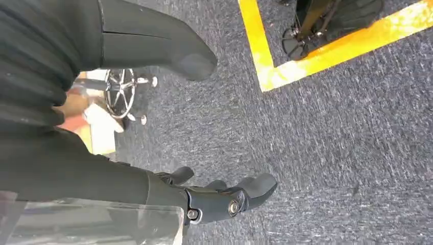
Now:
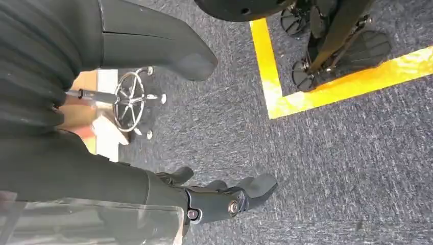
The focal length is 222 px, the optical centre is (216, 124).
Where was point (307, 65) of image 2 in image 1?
[297, 30]
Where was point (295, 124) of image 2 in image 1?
[288, 95]
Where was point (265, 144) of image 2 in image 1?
[259, 118]
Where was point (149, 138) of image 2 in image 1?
[143, 123]
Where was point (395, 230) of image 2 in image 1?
[391, 192]
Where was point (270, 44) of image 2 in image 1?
[259, 14]
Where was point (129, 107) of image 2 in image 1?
[120, 93]
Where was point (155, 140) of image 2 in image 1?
[150, 124]
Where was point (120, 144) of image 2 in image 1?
[115, 132]
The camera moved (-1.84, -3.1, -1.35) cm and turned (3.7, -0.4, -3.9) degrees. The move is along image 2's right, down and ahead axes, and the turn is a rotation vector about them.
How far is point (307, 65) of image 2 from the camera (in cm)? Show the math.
Same point in image 1: (297, 30)
Lens distortion: small
Corrected for the turn = (297, 30) rotated by (-3.7, 0.4, 3.9) degrees = (302, 52)
Shift in y = 52 - 65 = -13 px
Pixels from centre = 52 - 124 = -72 px
Depth = (focal length * move down - pixels from centre * move ahead) / shift = (222 * (-3.1) - (-72) * (-1.35)) / (-13) = (-688.2 - 97.2) / (-13) = -785.4 / (-13) = 60.4 cm
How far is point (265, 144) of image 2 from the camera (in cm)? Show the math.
Same point in image 1: (259, 118)
Lens distortion: small
Corrected for the turn = (259, 118) rotated by (-3.7, 0.4, 3.9) degrees = (260, 135)
Shift in y = 135 - 144 = -9 px, too small to triangulate
Estimated depth: about 74.6 cm
